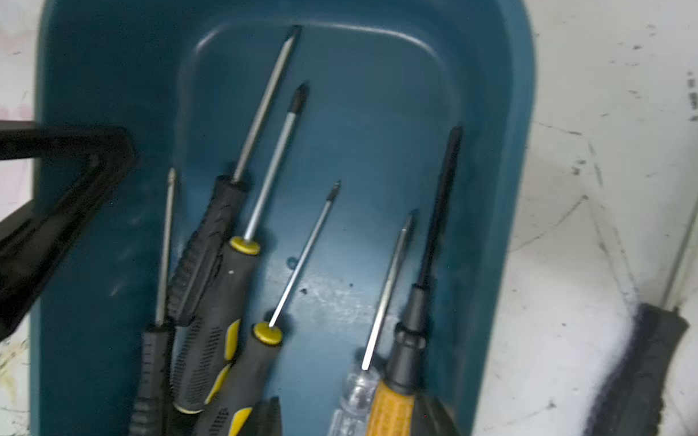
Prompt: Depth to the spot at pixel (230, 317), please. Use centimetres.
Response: 18.5 cm

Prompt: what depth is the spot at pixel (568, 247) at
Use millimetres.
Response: 170 mm

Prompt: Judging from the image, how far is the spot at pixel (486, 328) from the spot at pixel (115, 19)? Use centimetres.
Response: 17.9 cm

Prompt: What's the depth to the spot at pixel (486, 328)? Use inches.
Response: 4.3 in

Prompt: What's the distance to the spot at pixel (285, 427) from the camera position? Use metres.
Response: 0.200 m

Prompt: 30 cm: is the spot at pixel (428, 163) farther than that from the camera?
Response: nope

